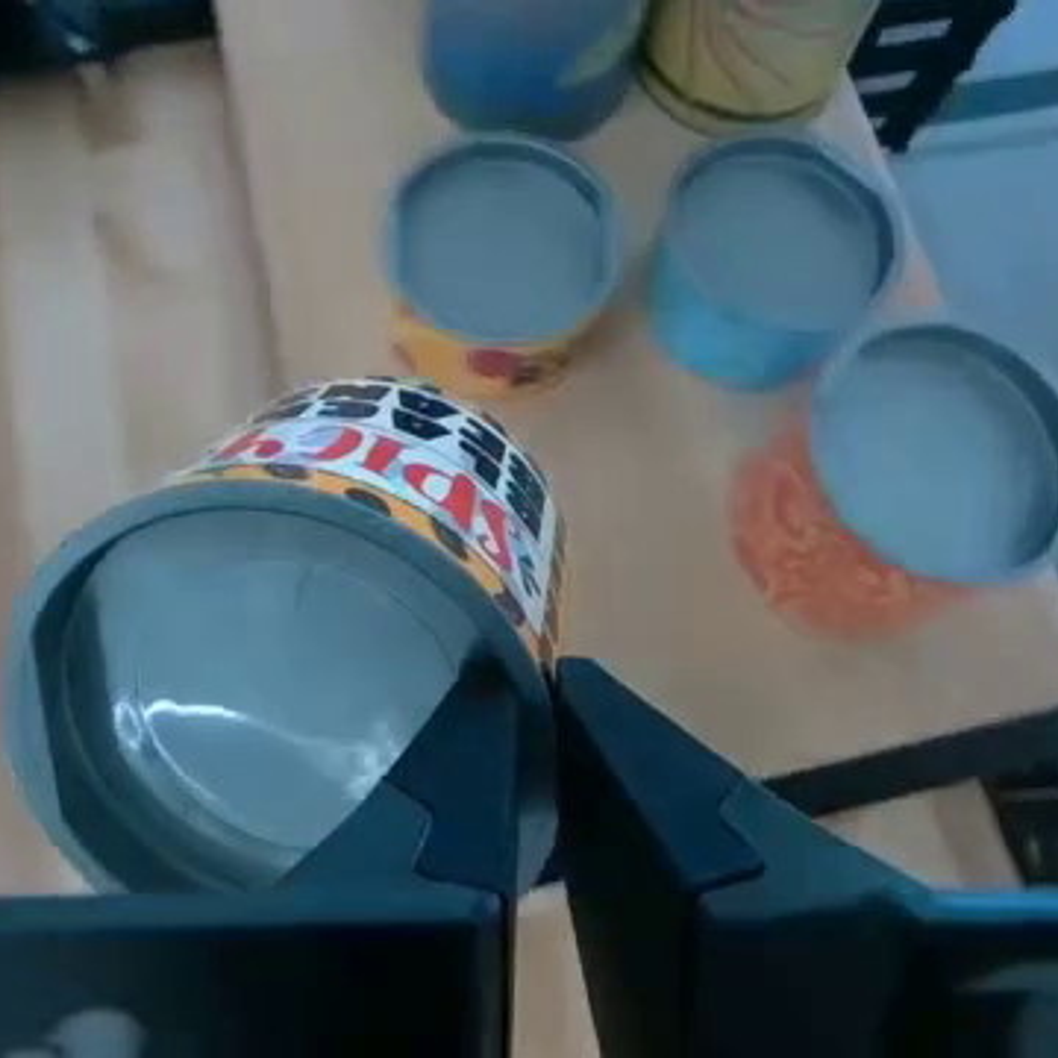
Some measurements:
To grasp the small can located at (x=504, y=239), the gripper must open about 2.4in.
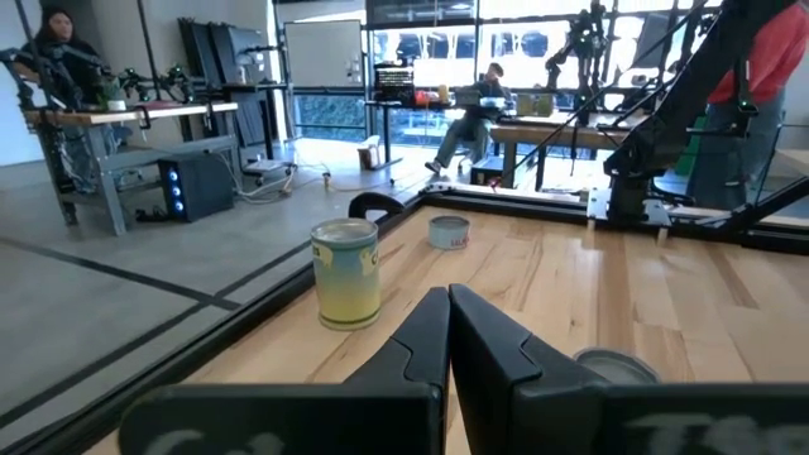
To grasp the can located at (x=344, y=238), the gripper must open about 2.5in.
